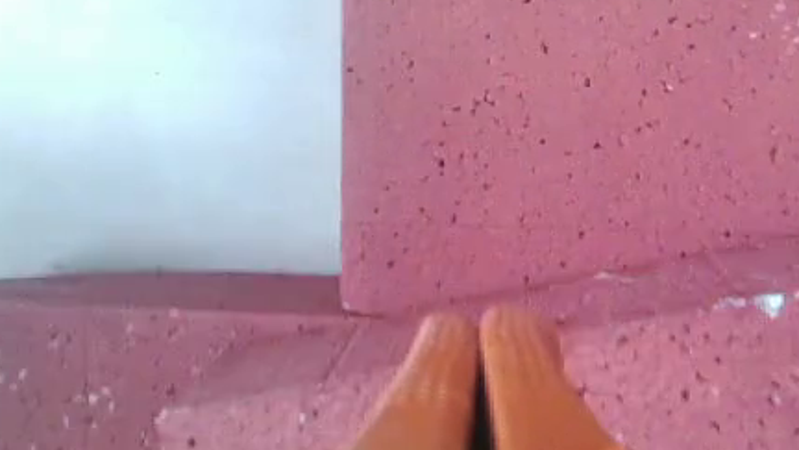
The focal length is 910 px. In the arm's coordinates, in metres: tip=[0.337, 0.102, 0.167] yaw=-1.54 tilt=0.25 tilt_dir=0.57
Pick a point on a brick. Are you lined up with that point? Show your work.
Brick: pixel (607, 84)
Spot straight below the gripper: (538, 186)
Gap right in the picture: about 0.018 m
Gap up in the picture: about 0.028 m
Picture right, in the arm's axes = (cos(yaw), sin(yaw)) = (cos(-1.54), sin(-1.54)) = (0.031, -1.000)
Picture up, in the arm's axes = (-sin(yaw), cos(yaw)) = (1.000, 0.031)
Move = gap right * picture right + gap up * picture up = 0.018 * (0.031, -1.000) + 0.028 * (1.000, 0.031) = (0.029, -0.017) m
New position = tip + move = (0.337, 0.102) + (0.029, -0.017) = (0.366, 0.085) m
Length of the move = sqrt(0.029^2 + (-0.017)^2) = 0.034 m
Lined up (within 0.02 m)? 0.034 >= 0.02, so no
